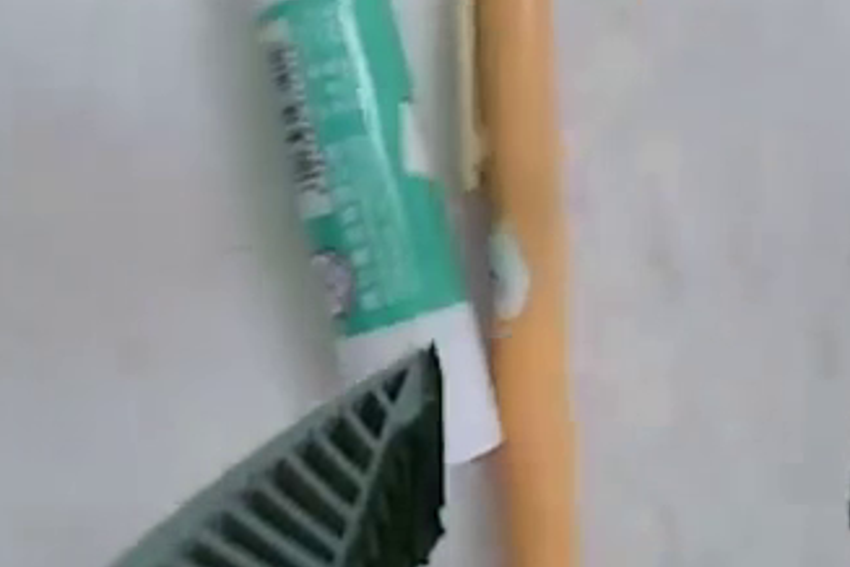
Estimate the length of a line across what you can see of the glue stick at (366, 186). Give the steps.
Actual size ≈ 2.0 cm
Opposite edges: (294, 205), (427, 171)
Size in pixels = √((427 − 294)² + (205 − 171)²) = 137 px
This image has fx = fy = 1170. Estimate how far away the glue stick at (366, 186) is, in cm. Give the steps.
Depth = focal length × actual size ÷ size in pixels = 1170 × 2.0 ÷ 137 = 17.1 cm
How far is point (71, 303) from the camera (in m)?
0.186
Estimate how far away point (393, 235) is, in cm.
16.9
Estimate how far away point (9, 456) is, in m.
0.183
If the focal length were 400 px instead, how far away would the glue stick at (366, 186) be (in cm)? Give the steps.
Depth = focal length × actual size ÷ size in pixels = 400 × 2.0 ÷ 137 = 5.8 cm
